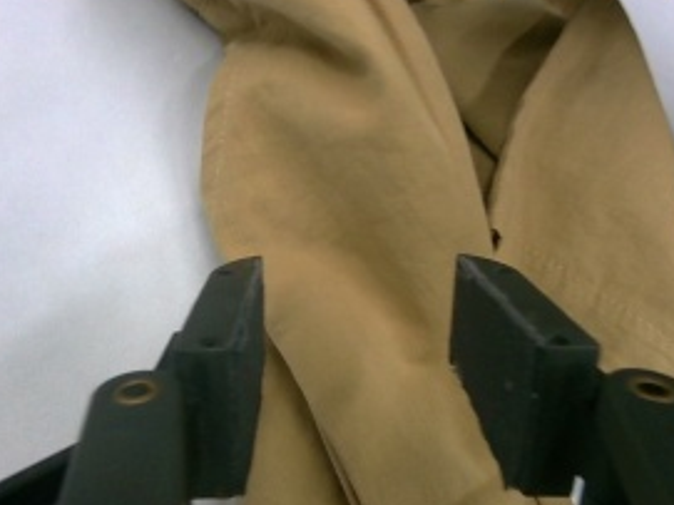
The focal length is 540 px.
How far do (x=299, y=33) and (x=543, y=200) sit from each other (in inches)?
3.70

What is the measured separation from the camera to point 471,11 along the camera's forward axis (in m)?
0.218

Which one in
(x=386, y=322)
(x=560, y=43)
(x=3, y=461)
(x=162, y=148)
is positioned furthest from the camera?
(x=560, y=43)

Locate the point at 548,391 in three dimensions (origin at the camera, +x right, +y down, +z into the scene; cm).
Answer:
(2.8, 1.9, 7.2)

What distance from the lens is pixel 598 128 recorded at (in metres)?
0.182

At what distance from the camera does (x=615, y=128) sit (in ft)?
0.593

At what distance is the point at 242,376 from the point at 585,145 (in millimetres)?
152

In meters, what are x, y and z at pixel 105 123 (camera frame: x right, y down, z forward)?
(-0.072, -0.040, 0.166)

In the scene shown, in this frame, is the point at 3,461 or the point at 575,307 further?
the point at 575,307

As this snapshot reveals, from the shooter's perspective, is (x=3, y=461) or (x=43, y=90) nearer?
(x=3, y=461)

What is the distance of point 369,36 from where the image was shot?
0.163 metres

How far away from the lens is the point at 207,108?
0.169 m

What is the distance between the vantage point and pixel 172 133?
17.3cm

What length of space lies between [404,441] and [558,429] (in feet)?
0.198

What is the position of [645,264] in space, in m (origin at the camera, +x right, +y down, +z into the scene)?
(0.088, 0.004, 0.157)

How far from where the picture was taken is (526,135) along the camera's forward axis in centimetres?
18.8

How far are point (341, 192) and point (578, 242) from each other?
0.243ft

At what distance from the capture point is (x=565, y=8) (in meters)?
0.212

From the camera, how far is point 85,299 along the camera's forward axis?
0.461ft

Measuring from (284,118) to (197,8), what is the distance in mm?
65

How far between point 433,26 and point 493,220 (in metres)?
0.089

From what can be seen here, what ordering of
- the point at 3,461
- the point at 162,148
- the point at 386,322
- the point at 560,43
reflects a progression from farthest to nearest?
1. the point at 560,43
2. the point at 162,148
3. the point at 386,322
4. the point at 3,461

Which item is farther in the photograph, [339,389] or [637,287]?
[637,287]
